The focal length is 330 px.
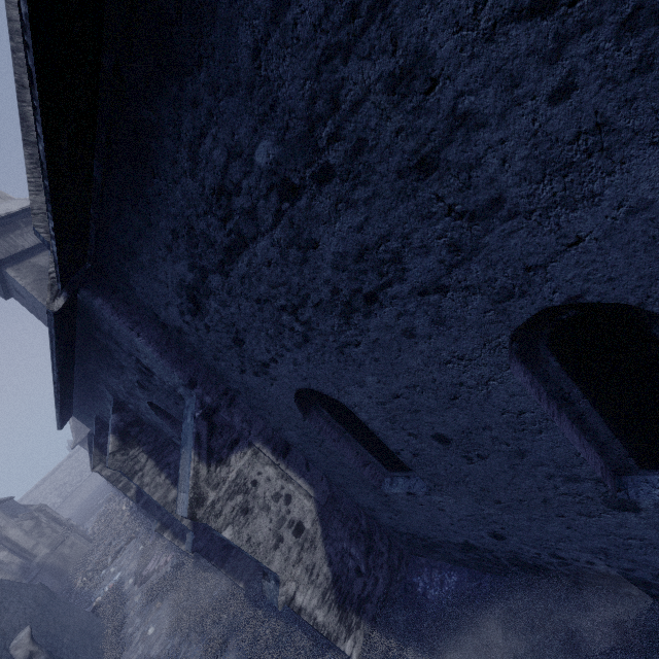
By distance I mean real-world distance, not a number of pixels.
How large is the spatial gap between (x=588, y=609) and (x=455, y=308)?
13.6 ft

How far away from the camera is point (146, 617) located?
1159cm

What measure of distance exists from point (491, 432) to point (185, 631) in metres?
11.2

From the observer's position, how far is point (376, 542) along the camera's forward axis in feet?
19.3

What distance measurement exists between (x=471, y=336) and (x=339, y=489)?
4441mm

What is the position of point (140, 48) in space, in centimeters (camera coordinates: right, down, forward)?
(-125, -186, 218)

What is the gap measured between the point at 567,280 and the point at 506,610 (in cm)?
481

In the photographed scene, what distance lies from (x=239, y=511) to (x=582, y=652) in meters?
4.38

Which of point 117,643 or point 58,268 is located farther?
point 117,643

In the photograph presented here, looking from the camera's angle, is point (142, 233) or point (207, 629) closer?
point (142, 233)

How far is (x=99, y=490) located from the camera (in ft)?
197

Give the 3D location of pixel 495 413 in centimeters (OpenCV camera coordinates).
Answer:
(142, 72, 281)

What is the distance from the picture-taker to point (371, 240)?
2.29 meters

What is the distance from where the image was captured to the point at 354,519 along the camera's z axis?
5770mm

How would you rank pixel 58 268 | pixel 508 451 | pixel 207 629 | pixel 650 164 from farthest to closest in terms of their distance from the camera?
pixel 207 629 → pixel 58 268 → pixel 508 451 → pixel 650 164

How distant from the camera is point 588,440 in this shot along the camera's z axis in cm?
279

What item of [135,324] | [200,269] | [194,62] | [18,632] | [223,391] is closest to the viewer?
[194,62]

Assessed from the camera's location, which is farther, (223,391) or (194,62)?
(223,391)

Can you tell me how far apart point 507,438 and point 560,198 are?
2123 millimetres

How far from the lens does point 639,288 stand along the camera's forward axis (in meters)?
1.73

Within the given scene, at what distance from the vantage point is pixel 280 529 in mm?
5039

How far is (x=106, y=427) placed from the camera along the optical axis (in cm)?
1114

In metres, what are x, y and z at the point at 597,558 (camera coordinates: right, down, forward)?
(2.83, 2.42, 3.48)
